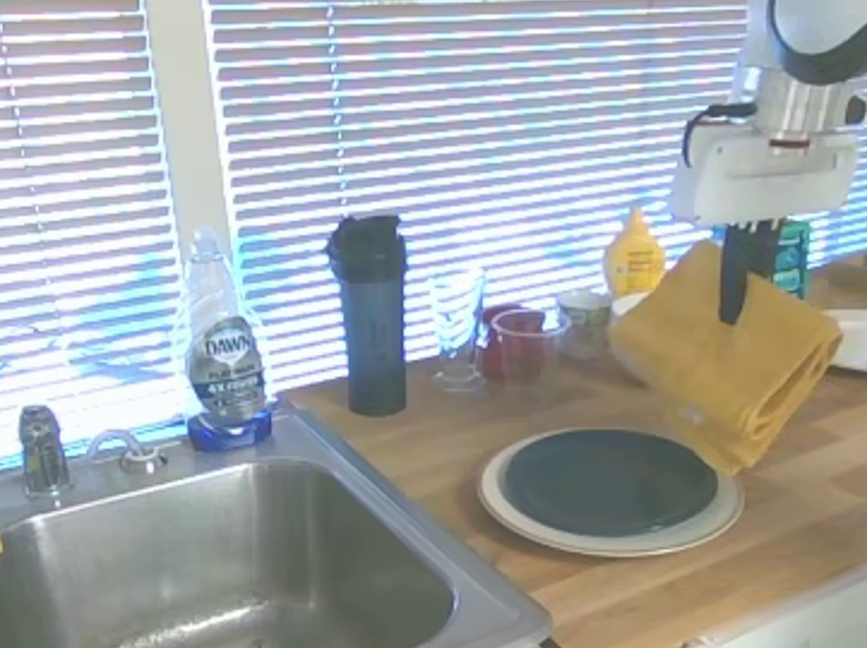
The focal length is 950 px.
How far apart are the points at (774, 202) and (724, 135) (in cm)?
9.5
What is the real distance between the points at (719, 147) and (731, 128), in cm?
3.0
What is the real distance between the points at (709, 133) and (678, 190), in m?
0.051
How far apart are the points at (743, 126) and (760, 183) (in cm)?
5.1
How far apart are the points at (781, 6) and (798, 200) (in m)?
0.225
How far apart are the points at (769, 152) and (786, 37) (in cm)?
15.3
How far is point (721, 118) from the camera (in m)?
0.780
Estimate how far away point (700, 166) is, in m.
0.779
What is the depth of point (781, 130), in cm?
78.2
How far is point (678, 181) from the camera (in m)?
0.800
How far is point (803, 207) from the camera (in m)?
0.854
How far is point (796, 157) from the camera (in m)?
0.826
